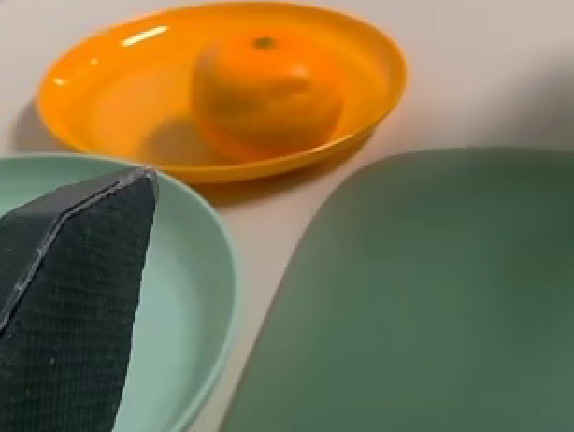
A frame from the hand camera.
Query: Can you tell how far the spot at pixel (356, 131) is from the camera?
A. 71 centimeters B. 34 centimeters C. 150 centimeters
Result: B
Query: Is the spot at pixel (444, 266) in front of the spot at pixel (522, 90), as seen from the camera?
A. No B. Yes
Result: B
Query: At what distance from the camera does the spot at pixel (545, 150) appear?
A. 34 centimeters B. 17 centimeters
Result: A
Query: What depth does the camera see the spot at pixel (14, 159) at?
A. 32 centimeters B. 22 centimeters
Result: A
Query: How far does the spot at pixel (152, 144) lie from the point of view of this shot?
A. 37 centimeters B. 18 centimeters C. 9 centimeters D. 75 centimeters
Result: A
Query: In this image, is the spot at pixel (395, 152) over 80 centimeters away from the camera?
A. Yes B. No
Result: B
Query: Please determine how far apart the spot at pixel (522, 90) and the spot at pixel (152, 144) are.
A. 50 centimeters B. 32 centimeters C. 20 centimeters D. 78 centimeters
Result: C
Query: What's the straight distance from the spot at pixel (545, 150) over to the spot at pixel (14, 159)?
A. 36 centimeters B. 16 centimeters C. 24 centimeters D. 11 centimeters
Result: C
